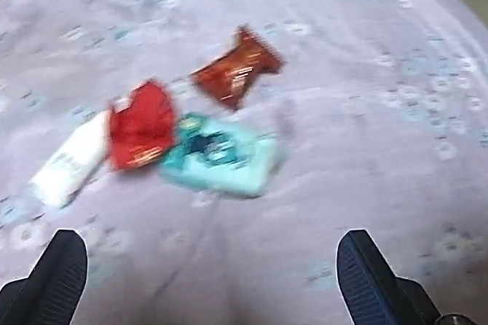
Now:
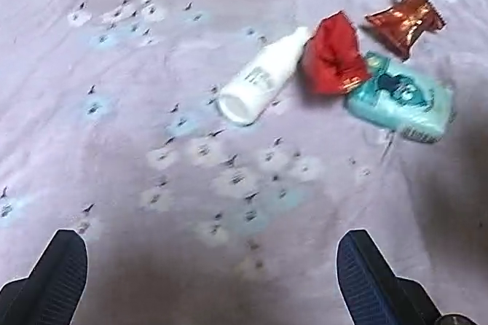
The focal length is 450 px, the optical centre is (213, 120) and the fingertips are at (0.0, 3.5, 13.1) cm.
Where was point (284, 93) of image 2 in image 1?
[102, 169]
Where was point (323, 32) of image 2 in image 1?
[132, 103]
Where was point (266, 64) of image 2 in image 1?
[70, 148]
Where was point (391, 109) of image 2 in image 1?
[201, 172]
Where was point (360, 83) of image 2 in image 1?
[164, 151]
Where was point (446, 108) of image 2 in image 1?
[264, 160]
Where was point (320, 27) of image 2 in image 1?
[132, 98]
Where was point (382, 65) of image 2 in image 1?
[199, 125]
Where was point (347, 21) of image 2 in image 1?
[158, 87]
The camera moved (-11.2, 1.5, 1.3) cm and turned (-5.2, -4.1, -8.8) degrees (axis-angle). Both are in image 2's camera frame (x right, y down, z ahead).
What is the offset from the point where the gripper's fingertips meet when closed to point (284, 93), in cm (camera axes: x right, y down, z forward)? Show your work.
In image 1: (102, 169)
Lens distortion: small
Corrected for the turn = (102, 169) rotated by (5.2, 4.1, 8.8) degrees = (133, 113)
Parallax in x = 133 - 284 = -151 px
Pixels from centre = 133 - 213 = -80 px
Depth = (focal length * move right - pixels from centre * move ahead) / parallax = (450 * (-11.2) - (-80) * 1.3) / (-151) = (-5040 - (-104)) / (-151) = -4936 / (-151) = 32.7 cm
Right of the camera = (x - centre x) * depth / focal length = (284 - 213) * 32.7 / 450 = 5.2 cm
Down from the camera = (y - centre y) * depth / focal length = (93 - 120) * 32.7 / 450 = -2.0 cm
From the fingertips = (right, down, depth) - fingertips = (5.2, -2.0, 32.7) - (0.0, 3.5, 13.1) = (5.2, -5.5, 19.6) cm
Between the fingers? no
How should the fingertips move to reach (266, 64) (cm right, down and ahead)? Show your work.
In image 1: (70, 148)
Lens distortion: small
Corrected for the turn = (70, 148) rotated by (5.2, 4.1, 8.8) degrees = (105, 88)
Parallax in x = 105 - 266 = -161 px
Pixels from centre = 105 - 213 = -108 px
Depth = (focal length * move right - pixels from centre * move ahead) / parallax = (450 * (-11.2) - (-108) * 1.3) / (-161) = (-5040 - (-140.4)) / (-161) = -4899.6 / (-161) = 30.4 cm
Right of the camera = (x - centre x) * depth / focal length = (266 - 213) * 30.4 / 450 = 3.6 cm
Down from the camera = (y - centre y) * depth / focal length = (64 - 120) * 30.4 / 450 = -3.8 cm
From the fingertips = (right, down, depth) - fingertips = (3.6, -3.8, 30.4) - (0.0, 3.5, 13.1) = (3.6, -7.3, 17.3) cm
Between the fingers? no
